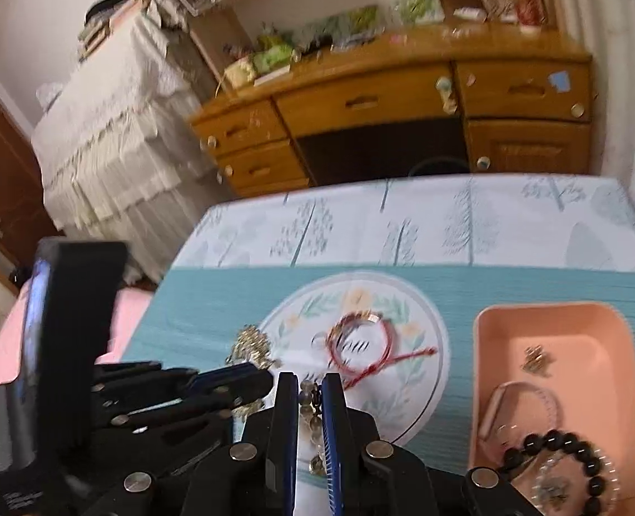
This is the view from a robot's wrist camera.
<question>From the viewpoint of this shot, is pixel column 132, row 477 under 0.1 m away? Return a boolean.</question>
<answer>true</answer>
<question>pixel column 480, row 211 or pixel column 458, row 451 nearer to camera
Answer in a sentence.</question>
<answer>Pixel column 458, row 451 is the nearer one.</answer>
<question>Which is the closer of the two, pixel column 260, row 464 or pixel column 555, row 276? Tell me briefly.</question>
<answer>Closer: pixel column 260, row 464</answer>
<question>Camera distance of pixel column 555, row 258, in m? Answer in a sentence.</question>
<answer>That's 0.284 m.</answer>
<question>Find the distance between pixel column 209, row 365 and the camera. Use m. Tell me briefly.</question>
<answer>Somewhere near 0.357 m.</answer>
